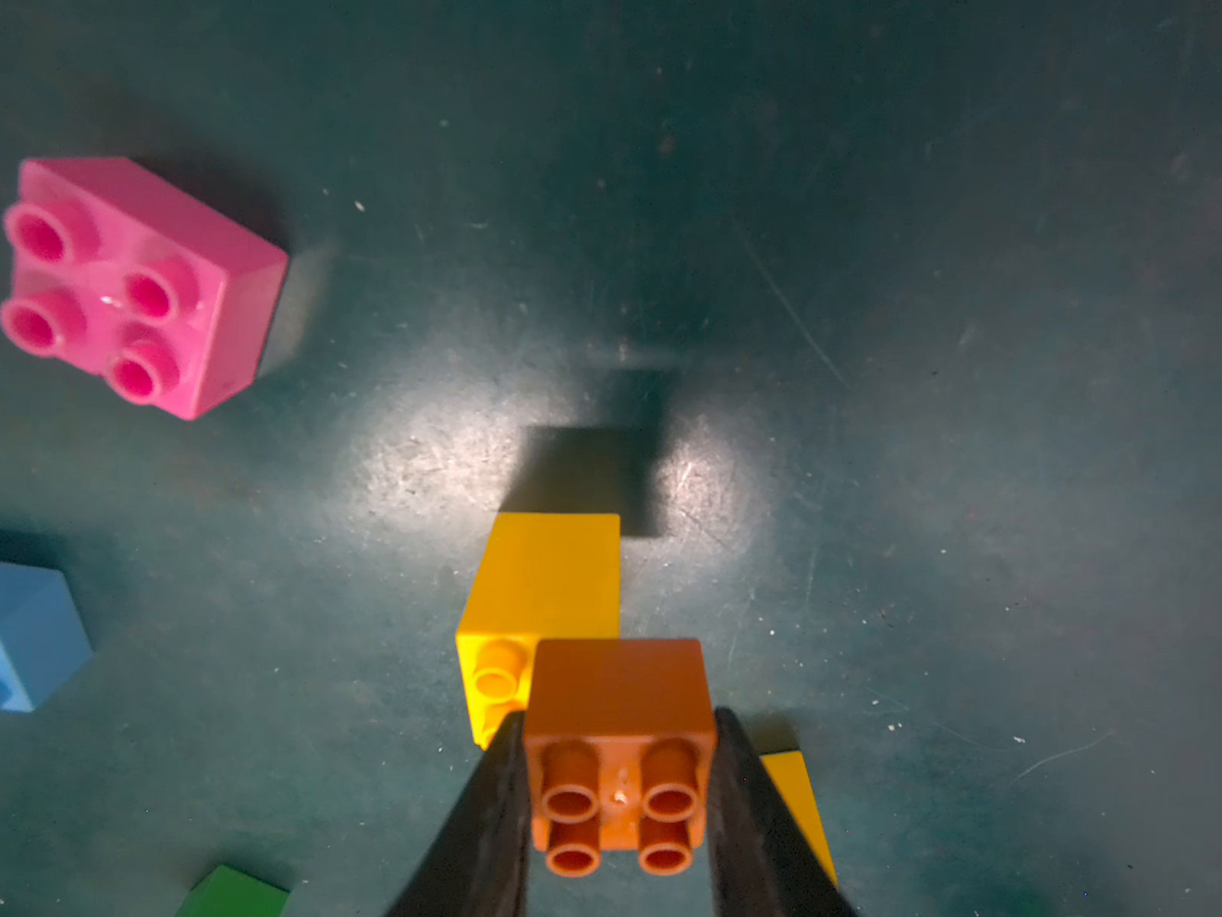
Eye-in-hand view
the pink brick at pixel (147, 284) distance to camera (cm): 8.6
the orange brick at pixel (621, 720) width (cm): 3.0
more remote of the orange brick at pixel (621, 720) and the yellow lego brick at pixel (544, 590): yellow lego brick
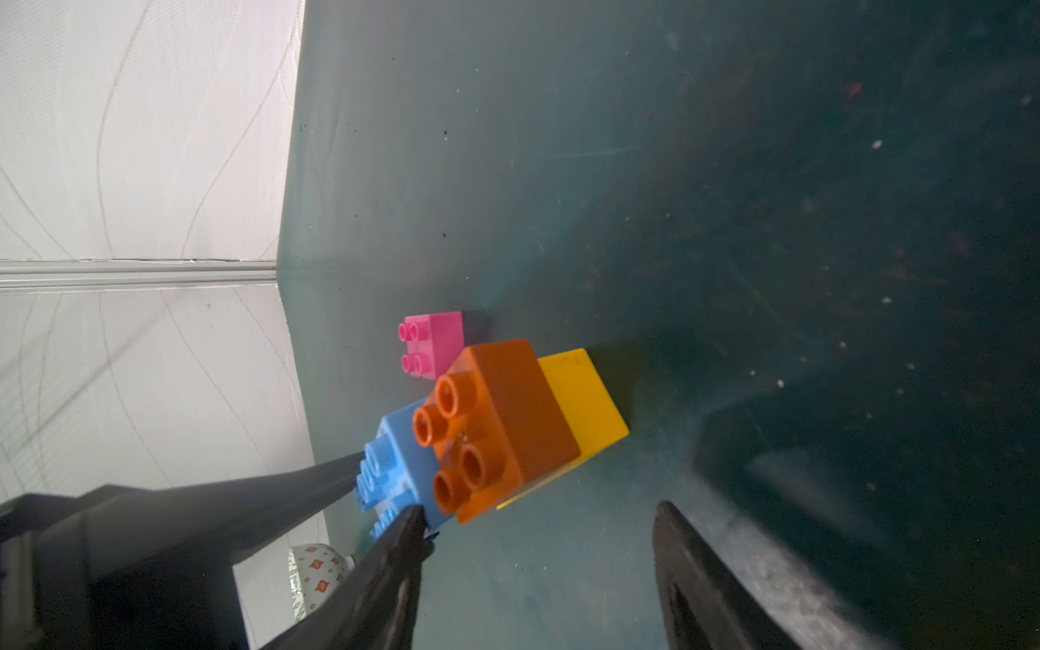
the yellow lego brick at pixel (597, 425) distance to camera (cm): 11.7
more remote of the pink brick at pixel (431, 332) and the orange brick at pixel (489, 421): pink brick
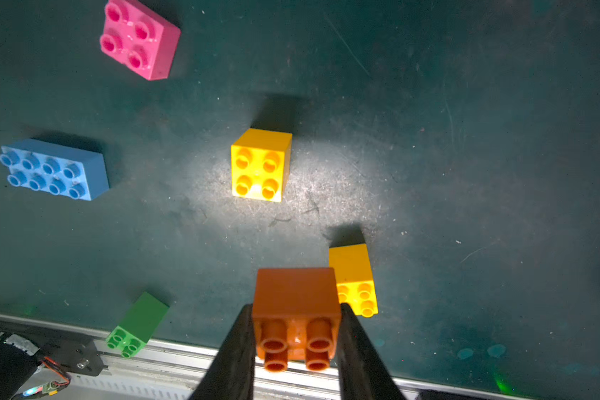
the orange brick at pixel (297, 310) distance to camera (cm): 8.1
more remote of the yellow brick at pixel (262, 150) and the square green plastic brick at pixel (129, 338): square green plastic brick
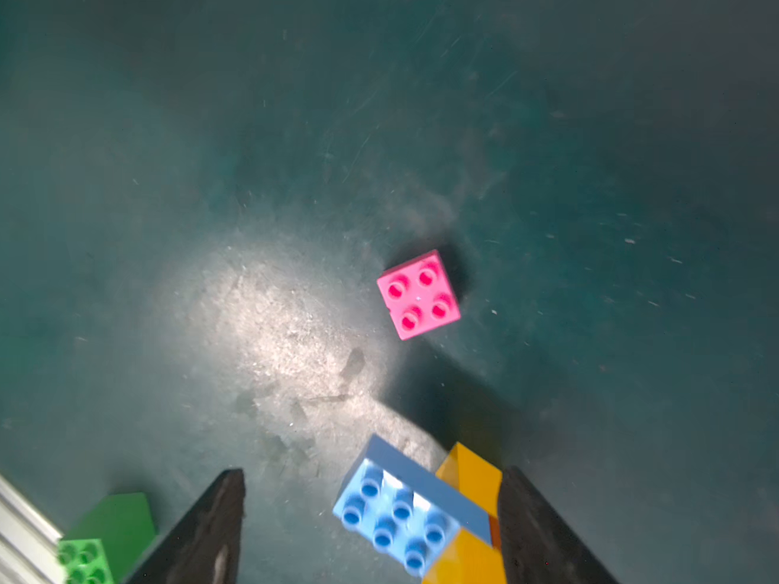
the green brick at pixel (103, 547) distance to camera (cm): 24.4
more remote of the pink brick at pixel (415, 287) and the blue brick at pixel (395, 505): pink brick
